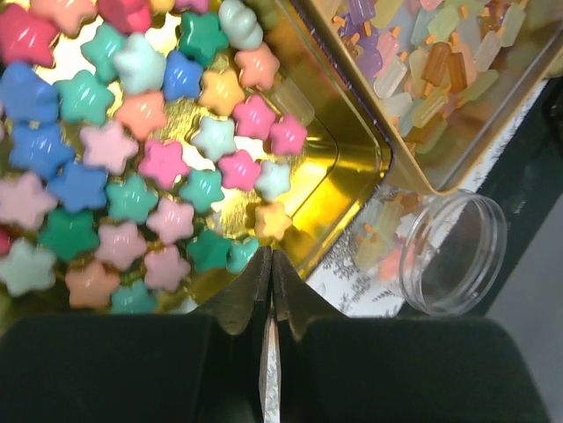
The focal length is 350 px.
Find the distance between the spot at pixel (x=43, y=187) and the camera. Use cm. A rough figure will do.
About 15 cm
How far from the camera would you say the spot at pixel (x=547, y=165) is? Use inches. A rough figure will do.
About 14 in
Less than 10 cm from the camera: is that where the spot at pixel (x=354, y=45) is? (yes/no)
No
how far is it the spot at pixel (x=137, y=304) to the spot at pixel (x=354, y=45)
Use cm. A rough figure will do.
About 19 cm
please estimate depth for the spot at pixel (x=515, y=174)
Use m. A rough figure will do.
About 0.33 m
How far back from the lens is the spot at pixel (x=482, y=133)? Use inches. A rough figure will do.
About 9 in
